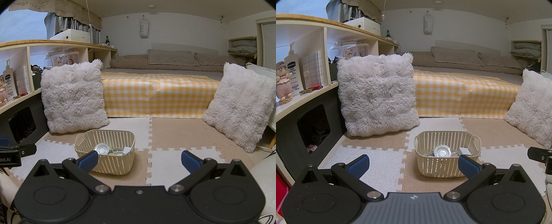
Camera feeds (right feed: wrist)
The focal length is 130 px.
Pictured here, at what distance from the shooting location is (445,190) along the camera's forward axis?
334 mm

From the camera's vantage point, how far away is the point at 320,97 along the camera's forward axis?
1.434ft

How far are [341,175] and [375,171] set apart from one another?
0.378 meters

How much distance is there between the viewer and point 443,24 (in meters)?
1.757

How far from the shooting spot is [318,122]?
523mm

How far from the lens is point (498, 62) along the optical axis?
165.5 cm

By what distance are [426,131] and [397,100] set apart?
0.207 m

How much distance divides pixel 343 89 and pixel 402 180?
1.416ft

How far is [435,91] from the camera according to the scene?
695 mm

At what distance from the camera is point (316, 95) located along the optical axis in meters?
0.382

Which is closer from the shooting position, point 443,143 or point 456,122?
point 443,143

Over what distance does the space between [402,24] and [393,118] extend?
74.03 inches

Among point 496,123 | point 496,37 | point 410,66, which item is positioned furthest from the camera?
point 496,37

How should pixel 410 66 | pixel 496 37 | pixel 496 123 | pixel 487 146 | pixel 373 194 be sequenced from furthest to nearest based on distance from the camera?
pixel 496 37 → pixel 496 123 → pixel 410 66 → pixel 487 146 → pixel 373 194

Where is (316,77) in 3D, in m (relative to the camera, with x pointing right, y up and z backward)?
(-0.381, 0.147, -0.419)

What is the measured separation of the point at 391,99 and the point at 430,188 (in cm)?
38.7

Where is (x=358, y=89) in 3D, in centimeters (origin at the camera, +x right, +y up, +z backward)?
(-22.9, 9.7, -52.2)

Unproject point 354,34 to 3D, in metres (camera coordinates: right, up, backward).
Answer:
(-0.340, 0.461, -0.629)

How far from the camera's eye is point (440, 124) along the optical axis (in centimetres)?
68.9

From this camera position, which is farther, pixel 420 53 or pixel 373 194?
pixel 420 53

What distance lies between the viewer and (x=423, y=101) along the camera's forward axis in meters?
0.728

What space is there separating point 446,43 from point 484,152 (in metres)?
1.912

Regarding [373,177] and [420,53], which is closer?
[373,177]
